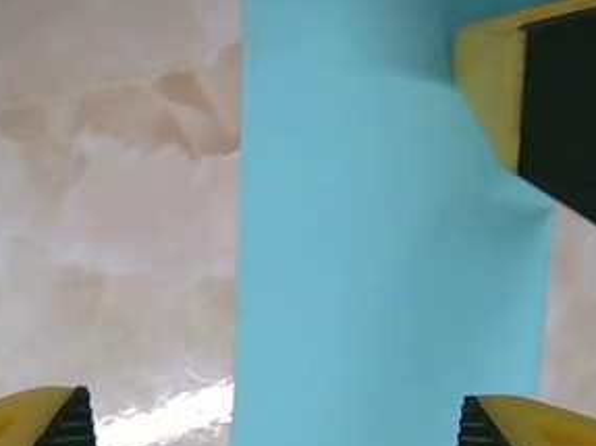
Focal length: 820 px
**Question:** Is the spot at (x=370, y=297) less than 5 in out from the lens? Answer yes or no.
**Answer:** No.

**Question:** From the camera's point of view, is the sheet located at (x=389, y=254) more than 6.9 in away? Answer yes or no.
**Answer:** Yes.

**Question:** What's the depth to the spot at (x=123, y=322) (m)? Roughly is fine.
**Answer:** Approx. 0.18 m.

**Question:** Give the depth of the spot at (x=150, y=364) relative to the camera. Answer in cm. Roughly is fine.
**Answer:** Approx. 19 cm.

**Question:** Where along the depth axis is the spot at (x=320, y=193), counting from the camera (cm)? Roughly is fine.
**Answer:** Approx. 21 cm.

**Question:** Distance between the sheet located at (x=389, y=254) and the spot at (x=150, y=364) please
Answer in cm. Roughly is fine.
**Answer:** Approx. 7 cm.

